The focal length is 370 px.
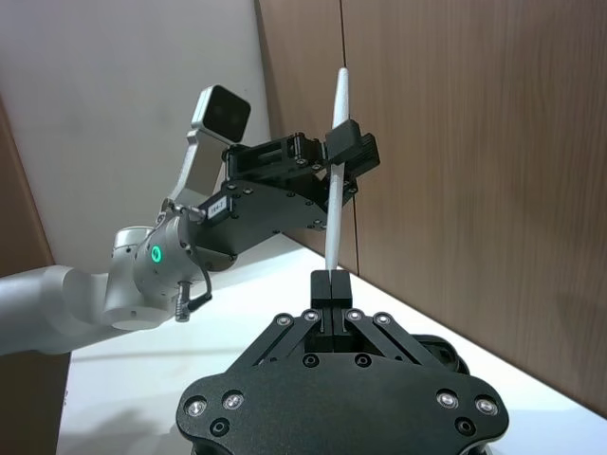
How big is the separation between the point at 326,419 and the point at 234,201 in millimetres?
160

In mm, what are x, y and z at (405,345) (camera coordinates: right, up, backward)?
(38, -45, -142)

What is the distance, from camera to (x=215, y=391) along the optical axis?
0.359ft

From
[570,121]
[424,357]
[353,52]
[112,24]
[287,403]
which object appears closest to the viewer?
[287,403]

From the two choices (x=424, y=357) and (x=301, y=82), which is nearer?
(x=424, y=357)

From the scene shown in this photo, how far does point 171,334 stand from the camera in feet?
1.98

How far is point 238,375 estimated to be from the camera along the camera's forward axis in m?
0.12

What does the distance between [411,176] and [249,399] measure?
0.48 metres

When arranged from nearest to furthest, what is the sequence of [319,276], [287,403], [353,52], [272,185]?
[287,403], [319,276], [272,185], [353,52]

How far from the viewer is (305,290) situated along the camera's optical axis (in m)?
0.69

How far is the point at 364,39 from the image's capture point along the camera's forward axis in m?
0.55

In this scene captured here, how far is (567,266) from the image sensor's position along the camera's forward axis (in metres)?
0.37

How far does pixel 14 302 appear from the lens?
0.32 metres

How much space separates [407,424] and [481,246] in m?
0.41

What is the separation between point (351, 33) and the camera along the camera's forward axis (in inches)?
22.70

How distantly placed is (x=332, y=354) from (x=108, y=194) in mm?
863

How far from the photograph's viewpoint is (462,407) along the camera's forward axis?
102 mm

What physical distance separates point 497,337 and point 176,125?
773mm

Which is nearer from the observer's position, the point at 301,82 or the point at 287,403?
the point at 287,403

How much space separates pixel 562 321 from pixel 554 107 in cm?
21.6

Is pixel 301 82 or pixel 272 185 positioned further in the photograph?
pixel 301 82

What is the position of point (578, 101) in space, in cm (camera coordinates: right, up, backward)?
(24.2, 11.2, -32.7)

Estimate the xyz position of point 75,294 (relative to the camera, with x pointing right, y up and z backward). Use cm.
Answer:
(-21.1, -6.1, -33.8)
